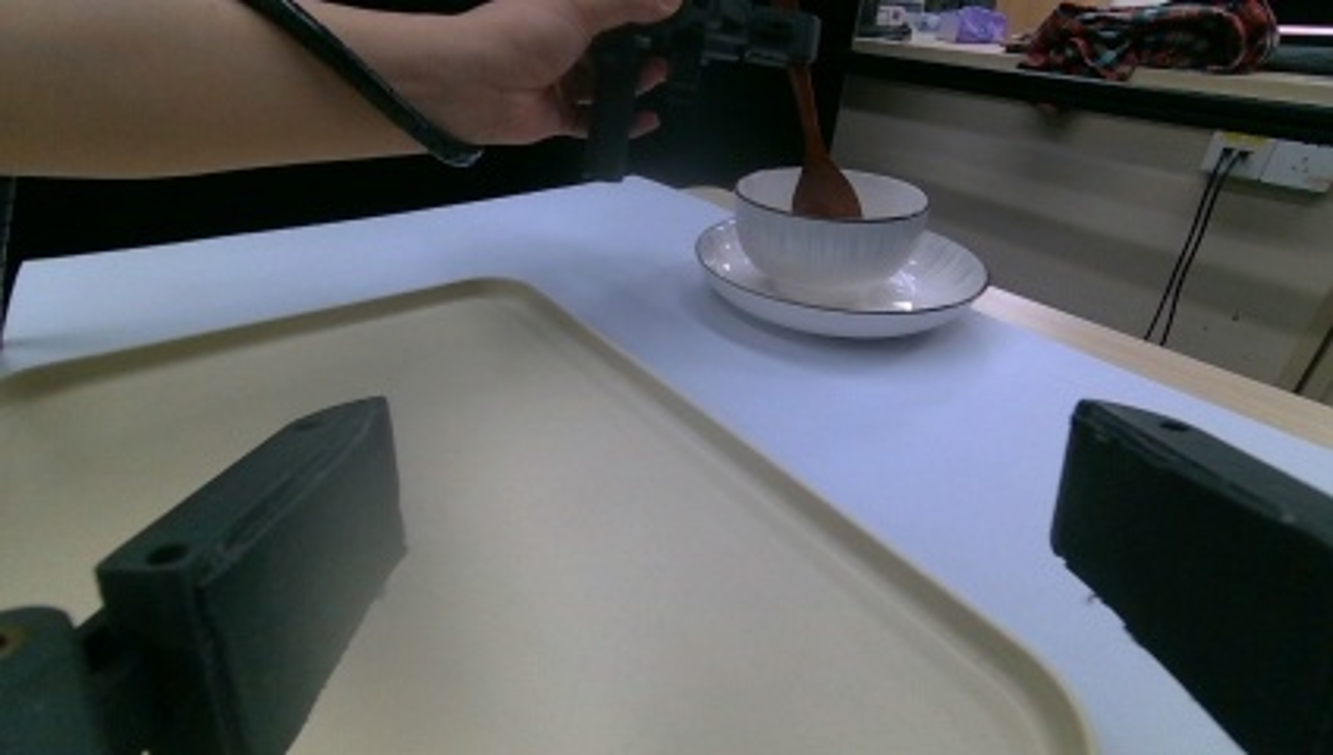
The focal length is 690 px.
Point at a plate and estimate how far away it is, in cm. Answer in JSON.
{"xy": [910, 313], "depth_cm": 36.4}
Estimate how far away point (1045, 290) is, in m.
1.52
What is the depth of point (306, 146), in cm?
32.3
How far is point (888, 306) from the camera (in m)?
0.42
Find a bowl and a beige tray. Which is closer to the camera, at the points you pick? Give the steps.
Bowl: pixel (825, 259), depth ≈ 37.6 cm
Beige tray: pixel (639, 605), depth ≈ 22.3 cm
Comparison: 22.3 < 37.6
Closer: beige tray
